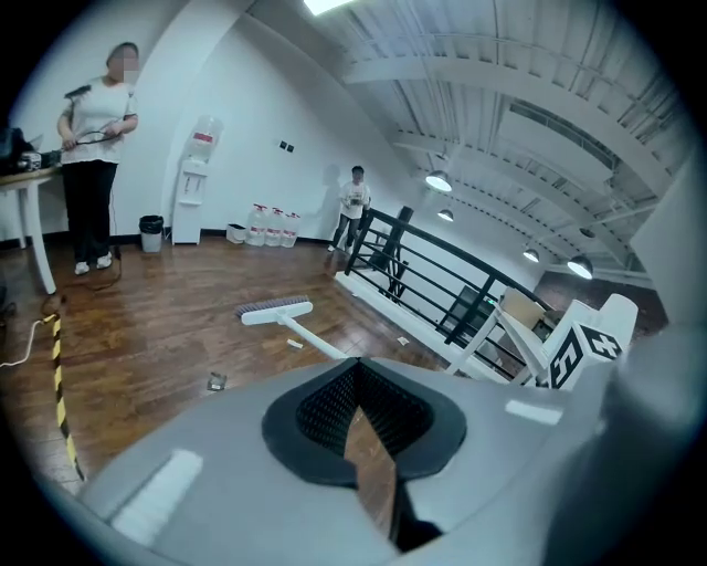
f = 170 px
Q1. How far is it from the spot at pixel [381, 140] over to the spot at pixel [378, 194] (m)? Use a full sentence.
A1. The spot at pixel [381, 140] and the spot at pixel [378, 194] are 1.26 m apart.

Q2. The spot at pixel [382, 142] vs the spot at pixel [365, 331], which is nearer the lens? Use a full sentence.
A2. When the spot at pixel [382, 142] and the spot at pixel [365, 331] are compared by distance to the camera, the closer is the spot at pixel [365, 331].

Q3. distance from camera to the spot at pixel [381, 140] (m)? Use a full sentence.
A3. The z-distance from the camera to the spot at pixel [381, 140] is 2.93 m.

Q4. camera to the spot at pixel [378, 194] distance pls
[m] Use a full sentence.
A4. The spot at pixel [378, 194] lies at roughly 3.91 m from the camera.

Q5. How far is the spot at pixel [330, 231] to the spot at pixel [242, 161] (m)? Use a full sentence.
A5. The spot at pixel [330, 231] and the spot at pixel [242, 161] sit about 2.13 m from each other.

